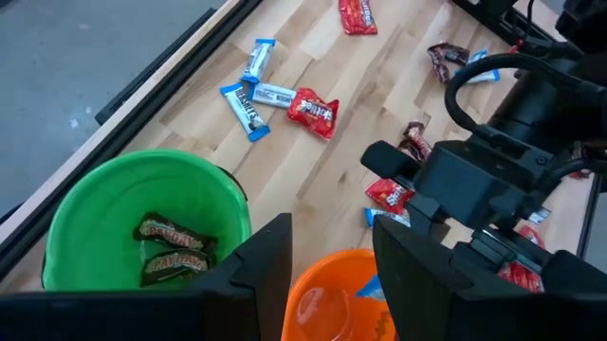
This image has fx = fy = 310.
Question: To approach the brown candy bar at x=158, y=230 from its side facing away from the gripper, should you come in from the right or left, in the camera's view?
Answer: left

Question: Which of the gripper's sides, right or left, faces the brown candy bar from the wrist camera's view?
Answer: left

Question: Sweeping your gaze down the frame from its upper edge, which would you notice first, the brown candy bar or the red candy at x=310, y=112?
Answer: the red candy

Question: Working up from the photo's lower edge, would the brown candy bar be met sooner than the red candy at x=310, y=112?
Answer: yes

